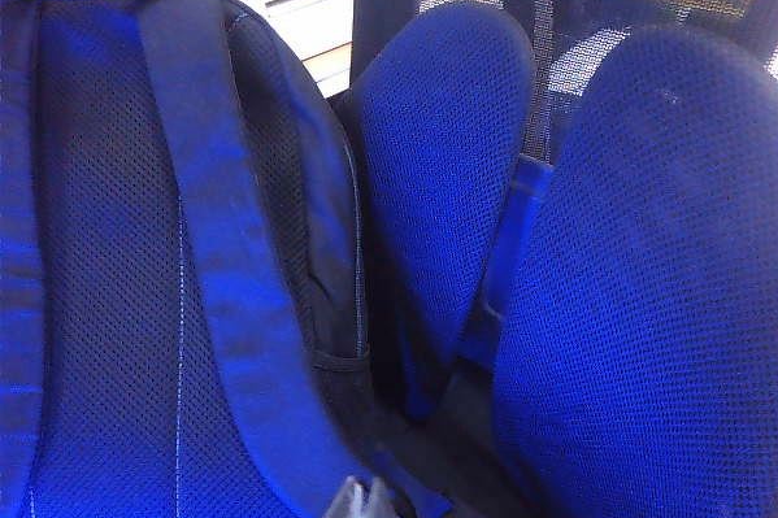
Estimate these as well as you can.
Input: Would the hand remain short of the dark strap seen at (21, 268) following a 10 cm forward move along its axis?
Output: Yes.
